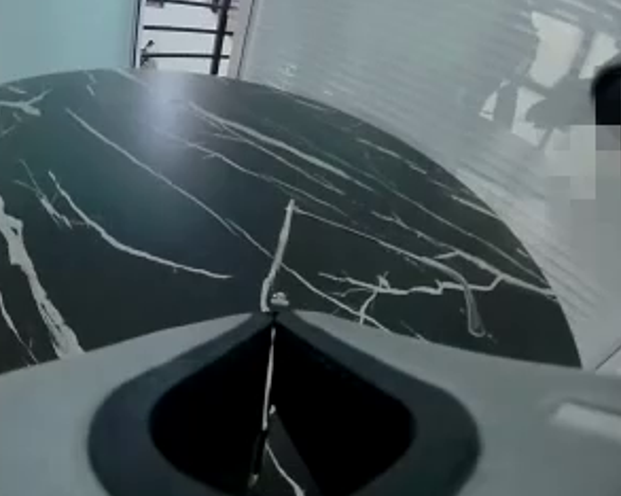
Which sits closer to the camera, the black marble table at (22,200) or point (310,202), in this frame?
the black marble table at (22,200)
